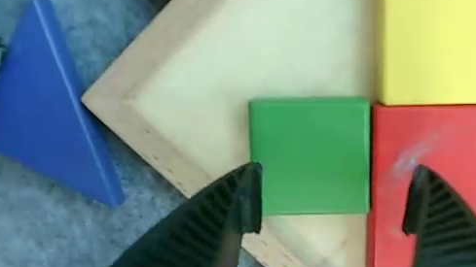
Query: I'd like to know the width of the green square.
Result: About 0.034 meters.
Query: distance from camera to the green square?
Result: About 0.127 meters.
